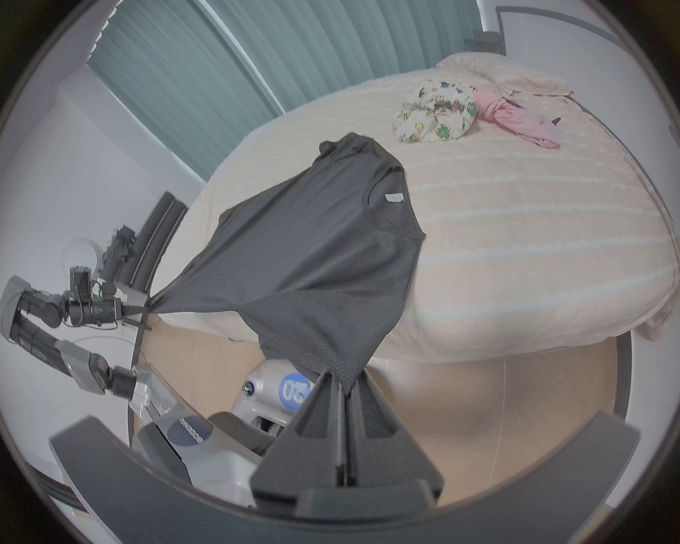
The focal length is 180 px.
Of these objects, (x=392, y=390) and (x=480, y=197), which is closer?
(x=480, y=197)

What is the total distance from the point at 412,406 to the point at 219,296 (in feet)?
2.022

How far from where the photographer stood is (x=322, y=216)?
13.49 inches

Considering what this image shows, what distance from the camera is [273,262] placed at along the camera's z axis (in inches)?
13.27

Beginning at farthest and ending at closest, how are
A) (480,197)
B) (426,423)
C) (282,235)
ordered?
(426,423)
(282,235)
(480,197)

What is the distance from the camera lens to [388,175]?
34.4 centimetres

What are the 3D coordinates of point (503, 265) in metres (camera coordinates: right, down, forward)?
(0.224, -0.009, 0.200)

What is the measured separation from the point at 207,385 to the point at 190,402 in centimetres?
26.3

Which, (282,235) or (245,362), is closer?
(282,235)

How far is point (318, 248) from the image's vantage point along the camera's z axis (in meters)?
0.293

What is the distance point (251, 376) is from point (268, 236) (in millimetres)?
403

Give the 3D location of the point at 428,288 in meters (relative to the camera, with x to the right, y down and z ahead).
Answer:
(0.120, 0.022, 0.234)

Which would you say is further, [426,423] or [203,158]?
[203,158]

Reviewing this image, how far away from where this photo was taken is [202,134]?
146.3 cm

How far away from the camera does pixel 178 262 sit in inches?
24.57

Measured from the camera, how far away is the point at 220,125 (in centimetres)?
141.2

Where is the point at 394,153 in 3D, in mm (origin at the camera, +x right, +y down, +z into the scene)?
(132, -283, 382)

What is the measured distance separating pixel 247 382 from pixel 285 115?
1622mm

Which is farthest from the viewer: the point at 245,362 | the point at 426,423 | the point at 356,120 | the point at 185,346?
the point at 185,346

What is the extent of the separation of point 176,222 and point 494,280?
2.756 metres

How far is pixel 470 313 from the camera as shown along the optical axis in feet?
0.666

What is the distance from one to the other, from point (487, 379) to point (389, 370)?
31.8 centimetres

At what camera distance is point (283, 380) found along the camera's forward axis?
0.427 meters
